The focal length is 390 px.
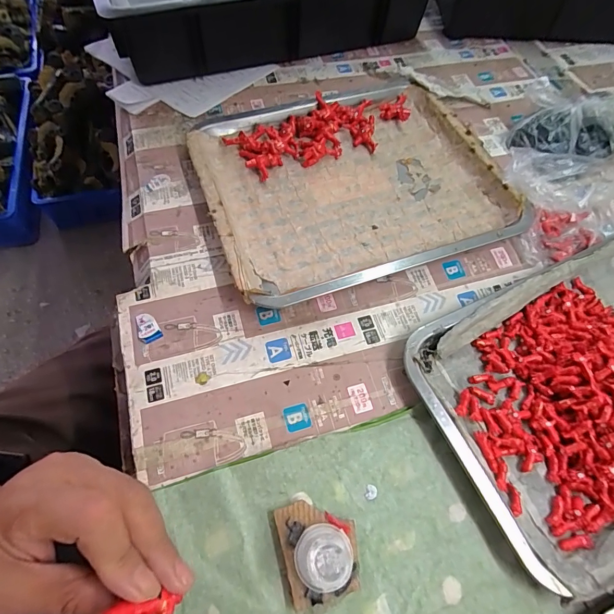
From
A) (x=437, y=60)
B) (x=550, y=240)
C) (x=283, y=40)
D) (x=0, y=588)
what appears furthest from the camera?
(x=437, y=60)

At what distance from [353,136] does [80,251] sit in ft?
3.625

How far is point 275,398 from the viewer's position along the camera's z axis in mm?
325

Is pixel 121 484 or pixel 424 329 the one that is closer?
pixel 121 484

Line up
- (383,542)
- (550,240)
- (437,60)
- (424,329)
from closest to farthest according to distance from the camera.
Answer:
(383,542) < (424,329) < (550,240) < (437,60)

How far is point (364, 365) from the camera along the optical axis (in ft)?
1.125

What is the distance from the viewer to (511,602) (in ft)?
0.893

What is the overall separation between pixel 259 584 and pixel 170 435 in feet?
0.400

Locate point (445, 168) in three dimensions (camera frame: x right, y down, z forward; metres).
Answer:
(0.162, -0.162, 0.457)

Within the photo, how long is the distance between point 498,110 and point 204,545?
592 millimetres

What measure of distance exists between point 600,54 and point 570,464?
64.3 centimetres

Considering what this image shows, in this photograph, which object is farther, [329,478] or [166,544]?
[329,478]

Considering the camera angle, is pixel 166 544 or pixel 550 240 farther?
pixel 550 240

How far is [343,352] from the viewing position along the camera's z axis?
0.346m

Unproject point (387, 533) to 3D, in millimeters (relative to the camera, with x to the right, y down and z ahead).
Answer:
(58, 165, 286)

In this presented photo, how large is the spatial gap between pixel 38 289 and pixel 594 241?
1.312m

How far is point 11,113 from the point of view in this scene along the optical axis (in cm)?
130.5

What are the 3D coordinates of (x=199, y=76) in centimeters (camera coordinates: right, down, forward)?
(-14.3, -30.9, 52.6)

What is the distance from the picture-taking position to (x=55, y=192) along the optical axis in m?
1.122

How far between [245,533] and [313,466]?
0.066m

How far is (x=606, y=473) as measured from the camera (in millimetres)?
293

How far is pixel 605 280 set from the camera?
1.305 ft

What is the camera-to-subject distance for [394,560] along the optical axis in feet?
0.915
